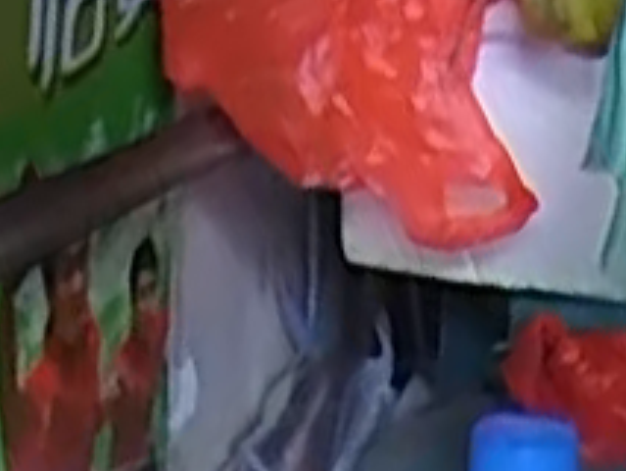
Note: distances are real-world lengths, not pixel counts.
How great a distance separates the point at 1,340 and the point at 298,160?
0.975 feet

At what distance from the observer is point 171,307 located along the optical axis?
4.443ft

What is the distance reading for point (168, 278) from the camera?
133.8 cm

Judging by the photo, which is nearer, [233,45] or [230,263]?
[233,45]

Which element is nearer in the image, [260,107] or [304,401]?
[260,107]

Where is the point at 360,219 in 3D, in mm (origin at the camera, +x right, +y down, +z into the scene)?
(36, -12, 1280)

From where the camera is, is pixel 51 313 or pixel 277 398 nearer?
pixel 51 313

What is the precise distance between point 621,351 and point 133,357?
36.1 cm

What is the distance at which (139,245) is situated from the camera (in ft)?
4.16

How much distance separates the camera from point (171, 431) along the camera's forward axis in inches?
53.88

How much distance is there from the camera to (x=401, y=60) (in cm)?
115.7

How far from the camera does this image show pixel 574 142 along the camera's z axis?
3.923ft

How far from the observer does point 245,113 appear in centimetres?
115.8

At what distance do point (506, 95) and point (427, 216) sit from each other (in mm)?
103

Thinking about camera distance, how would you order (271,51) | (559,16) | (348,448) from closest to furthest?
(559,16)
(271,51)
(348,448)

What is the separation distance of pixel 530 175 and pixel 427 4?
14.1 centimetres

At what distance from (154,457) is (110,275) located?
8.41 inches

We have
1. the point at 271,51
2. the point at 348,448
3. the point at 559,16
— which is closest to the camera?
the point at 559,16

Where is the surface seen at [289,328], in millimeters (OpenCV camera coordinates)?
(-22, 89, 1644)

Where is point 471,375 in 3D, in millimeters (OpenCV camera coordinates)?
(135, 119, 1435)

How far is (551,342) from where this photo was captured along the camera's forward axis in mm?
1234

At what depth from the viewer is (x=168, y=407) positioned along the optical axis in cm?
136.2

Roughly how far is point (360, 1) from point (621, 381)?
1.094 feet
